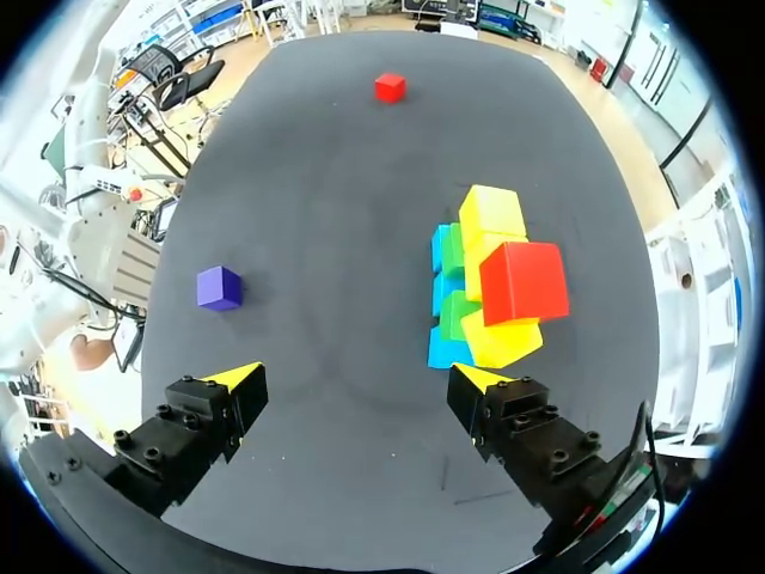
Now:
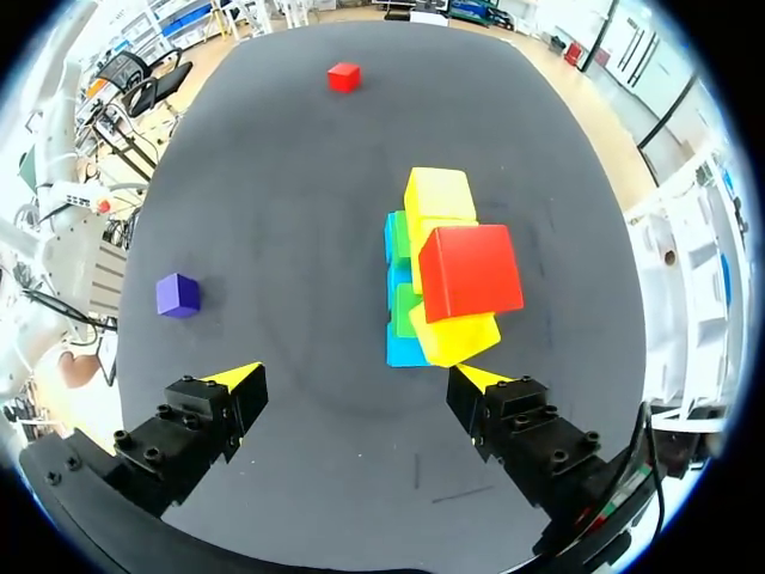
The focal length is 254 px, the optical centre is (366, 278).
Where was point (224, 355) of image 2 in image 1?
[257, 351]
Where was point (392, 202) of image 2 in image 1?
[437, 213]
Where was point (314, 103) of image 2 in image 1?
[358, 110]
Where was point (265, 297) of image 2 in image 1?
[311, 297]
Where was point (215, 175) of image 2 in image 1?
[258, 173]
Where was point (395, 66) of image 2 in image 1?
[434, 78]
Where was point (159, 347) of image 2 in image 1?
[191, 340]
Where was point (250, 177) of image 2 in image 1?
[295, 178]
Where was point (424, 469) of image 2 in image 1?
[452, 470]
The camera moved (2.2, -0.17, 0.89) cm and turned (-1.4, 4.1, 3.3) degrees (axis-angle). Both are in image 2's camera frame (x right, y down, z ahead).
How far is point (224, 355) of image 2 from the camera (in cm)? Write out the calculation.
Same point in image 1: (257, 351)
Lens distortion: too large to triangulate
Depth by eye ≈ 18.3 cm
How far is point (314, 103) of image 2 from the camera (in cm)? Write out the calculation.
Same point in image 1: (358, 110)
Lens distortion: too large to triangulate
Depth by eye ≈ 25.2 cm
